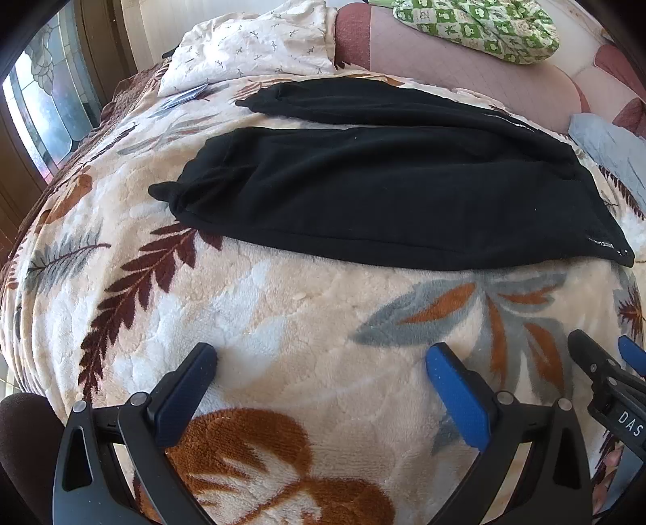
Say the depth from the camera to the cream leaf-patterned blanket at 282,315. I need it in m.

About 0.118 metres.

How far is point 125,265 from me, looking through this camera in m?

About 0.127 metres.

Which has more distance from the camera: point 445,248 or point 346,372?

Point 445,248.

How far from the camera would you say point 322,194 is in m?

About 0.155 metres.

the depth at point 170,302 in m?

About 0.119 metres.

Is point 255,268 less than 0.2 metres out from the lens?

Yes.

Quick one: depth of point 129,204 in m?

About 0.149 metres.

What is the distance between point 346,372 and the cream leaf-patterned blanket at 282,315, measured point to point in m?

About 0.040 metres.

